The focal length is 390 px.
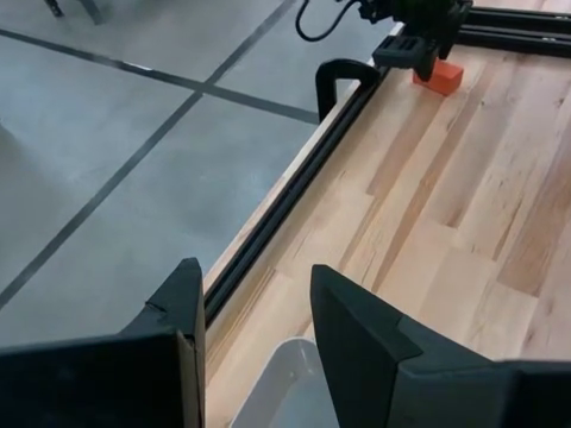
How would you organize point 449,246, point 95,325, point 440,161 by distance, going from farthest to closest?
point 95,325 > point 440,161 > point 449,246

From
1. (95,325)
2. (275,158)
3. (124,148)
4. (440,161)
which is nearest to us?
(440,161)

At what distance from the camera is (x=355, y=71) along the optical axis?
59.5 cm

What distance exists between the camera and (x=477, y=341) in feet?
1.25

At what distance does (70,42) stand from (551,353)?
3.53m

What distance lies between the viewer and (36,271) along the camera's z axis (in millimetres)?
1628

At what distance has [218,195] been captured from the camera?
170.1cm

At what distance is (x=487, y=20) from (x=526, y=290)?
0.46 meters

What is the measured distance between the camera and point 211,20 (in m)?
2.68

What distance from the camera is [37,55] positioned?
287.5 cm

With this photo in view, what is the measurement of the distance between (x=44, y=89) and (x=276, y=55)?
1658mm

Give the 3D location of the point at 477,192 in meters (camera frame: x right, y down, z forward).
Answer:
(0.227, -0.026, 0.478)

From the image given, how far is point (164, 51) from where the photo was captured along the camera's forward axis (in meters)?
2.54

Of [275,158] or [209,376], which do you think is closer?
[209,376]

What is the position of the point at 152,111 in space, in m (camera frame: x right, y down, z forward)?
(-0.771, -0.597, 2.176)

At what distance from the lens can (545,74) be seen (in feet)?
1.87

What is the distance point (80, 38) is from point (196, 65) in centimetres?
128.4

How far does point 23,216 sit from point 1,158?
60.2cm

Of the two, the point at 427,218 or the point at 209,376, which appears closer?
the point at 209,376

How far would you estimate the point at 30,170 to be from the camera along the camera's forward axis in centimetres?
205.9

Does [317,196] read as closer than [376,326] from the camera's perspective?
No

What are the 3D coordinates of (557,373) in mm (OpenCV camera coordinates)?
(25, 15, 37)

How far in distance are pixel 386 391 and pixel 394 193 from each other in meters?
0.45
